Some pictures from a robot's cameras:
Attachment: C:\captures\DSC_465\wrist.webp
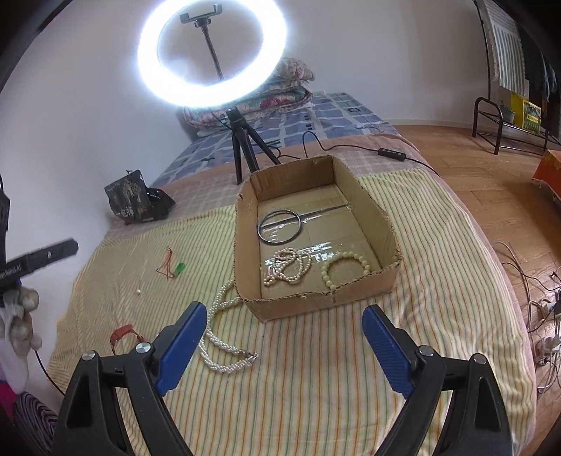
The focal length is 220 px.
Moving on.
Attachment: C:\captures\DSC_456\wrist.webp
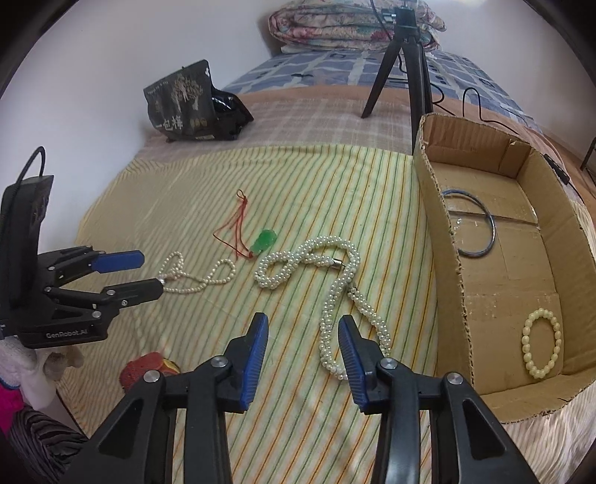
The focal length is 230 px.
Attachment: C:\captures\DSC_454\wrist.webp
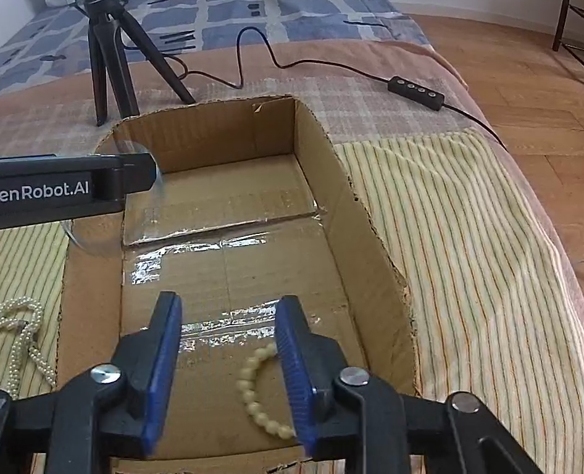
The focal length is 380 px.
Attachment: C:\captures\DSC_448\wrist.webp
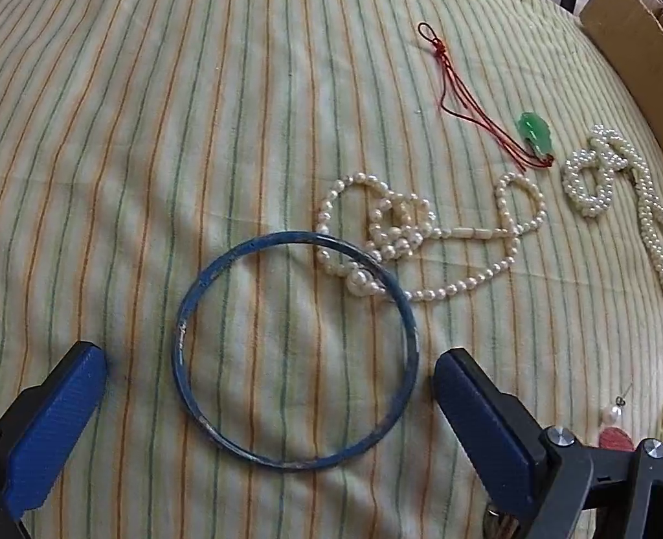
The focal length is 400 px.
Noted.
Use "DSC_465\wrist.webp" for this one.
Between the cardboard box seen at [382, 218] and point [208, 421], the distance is 310 millimeters.
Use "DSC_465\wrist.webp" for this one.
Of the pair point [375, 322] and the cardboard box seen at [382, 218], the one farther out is the cardboard box seen at [382, 218].
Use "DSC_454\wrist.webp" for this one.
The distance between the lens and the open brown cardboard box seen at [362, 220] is 224 millimeters.
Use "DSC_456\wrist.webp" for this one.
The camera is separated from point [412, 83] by 180 millimeters.
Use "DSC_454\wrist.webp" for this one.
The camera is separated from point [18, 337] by 224 millimeters.
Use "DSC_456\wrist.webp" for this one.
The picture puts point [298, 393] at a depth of 143 millimeters.
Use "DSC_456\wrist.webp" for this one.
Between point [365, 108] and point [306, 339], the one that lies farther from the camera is point [365, 108].
